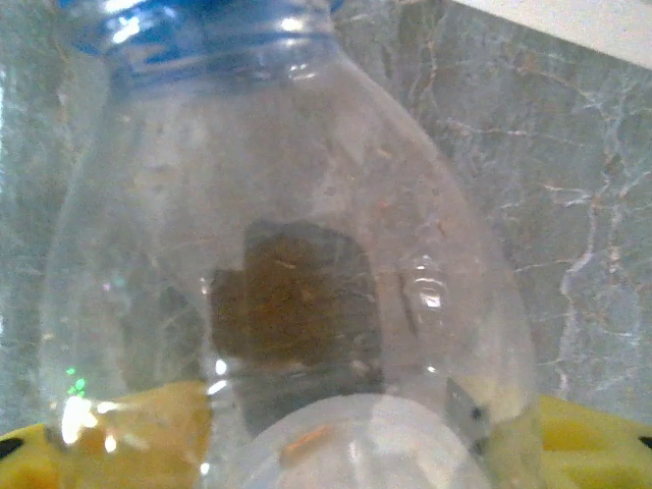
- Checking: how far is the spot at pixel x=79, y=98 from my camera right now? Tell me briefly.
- Somewhere near 74 millimetres.
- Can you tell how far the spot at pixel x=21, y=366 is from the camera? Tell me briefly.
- 87 millimetres.
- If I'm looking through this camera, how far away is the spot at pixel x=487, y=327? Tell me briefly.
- I'd say 98 millimetres.
